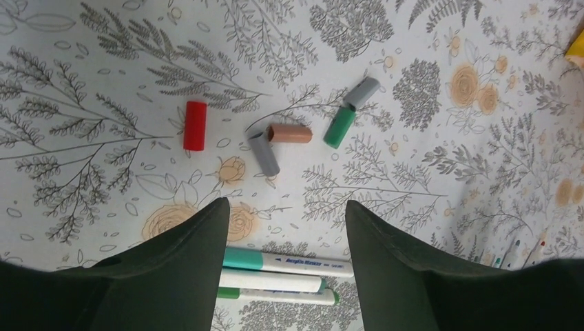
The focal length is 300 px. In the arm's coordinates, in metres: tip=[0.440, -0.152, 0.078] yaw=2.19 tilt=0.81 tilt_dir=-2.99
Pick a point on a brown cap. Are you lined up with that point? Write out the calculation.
Brown cap: at (282, 132)
Spot straight below the gripper: (247, 179)
Offset right in the image ~ 0.022 m
Offset up in the image ~ 0.033 m
Image right, in the arm's axes = (cos(yaw), sin(yaw)) = (cos(2.19), sin(2.19)) = (-0.580, 0.814)
Image up, in the arm's axes = (-sin(yaw), cos(yaw)) = (-0.814, -0.580)
Move = offset right * image right + offset up * image up = 0.022 * (-0.580, 0.814) + 0.033 * (-0.814, -0.580) = (-0.040, -0.001) m
Target = tip + move = (0.440, -0.152) + (-0.040, -0.001) = (0.400, -0.153) m
Length of the move = sqrt((-0.040)**2 + (-0.001)**2) = 0.040 m
Lined up (within 0.02 m)? 0.040 >= 0.02, so no
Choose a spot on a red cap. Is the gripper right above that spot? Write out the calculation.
Red cap: at (195, 121)
Spot straight below the gripper: (247, 179)
Offset right in the image ~ -0.034 m
Offset up in the image ~ 0.042 m
Image right, in the arm's axes = (cos(yaw), sin(yaw)) = (cos(2.19), sin(2.19)) = (-0.580, 0.814)
Image up, in the arm's axes = (-sin(yaw), cos(yaw)) = (-0.814, -0.580)
Move = offset right * image right + offset up * image up = -0.034 * (-0.580, 0.814) + 0.042 * (-0.814, -0.580) = (-0.014, -0.052) m
Target = tip + move = (0.440, -0.152) + (-0.014, -0.052) = (0.426, -0.204) m
Length of the move = sqrt((-0.014)**2 + (-0.052)**2) = 0.054 m
Lined up (within 0.02 m)? 0.054 >= 0.02, so no
